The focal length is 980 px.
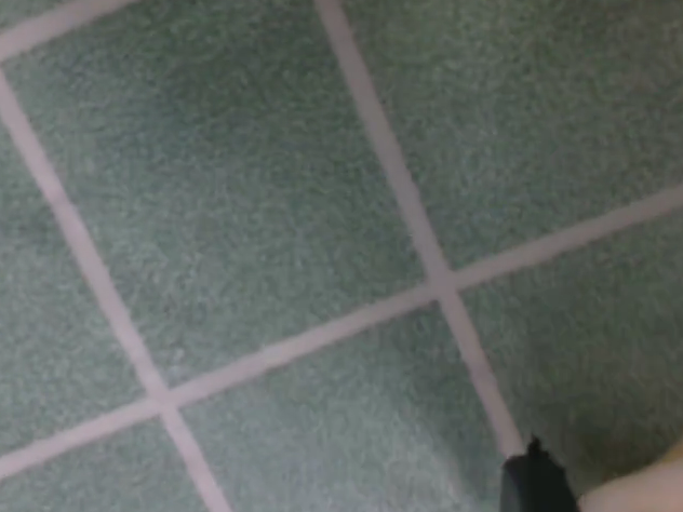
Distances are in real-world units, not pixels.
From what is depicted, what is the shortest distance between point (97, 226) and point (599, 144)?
6.4 cm

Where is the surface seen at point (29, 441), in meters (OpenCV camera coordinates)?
(-0.042, 0.025, 0.129)

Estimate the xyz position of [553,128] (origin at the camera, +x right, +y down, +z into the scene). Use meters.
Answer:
(0.026, -0.016, 0.123)

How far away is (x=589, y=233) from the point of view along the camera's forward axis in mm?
126

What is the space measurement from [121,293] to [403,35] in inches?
1.89

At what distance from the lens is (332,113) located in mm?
121

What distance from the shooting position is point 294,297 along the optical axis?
0.416ft

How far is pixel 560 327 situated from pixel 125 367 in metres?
0.06

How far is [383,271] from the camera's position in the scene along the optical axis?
126mm

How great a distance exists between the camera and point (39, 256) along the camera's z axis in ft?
0.41

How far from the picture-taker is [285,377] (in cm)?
12.9

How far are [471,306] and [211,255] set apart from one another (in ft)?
0.11

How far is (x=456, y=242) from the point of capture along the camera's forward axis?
0.13 metres

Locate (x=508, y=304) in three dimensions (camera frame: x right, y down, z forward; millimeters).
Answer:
(22, 6, 128)

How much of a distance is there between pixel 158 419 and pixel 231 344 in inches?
0.57

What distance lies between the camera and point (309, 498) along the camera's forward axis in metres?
0.13

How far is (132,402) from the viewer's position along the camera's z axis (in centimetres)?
12.9

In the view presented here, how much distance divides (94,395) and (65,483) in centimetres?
1.3
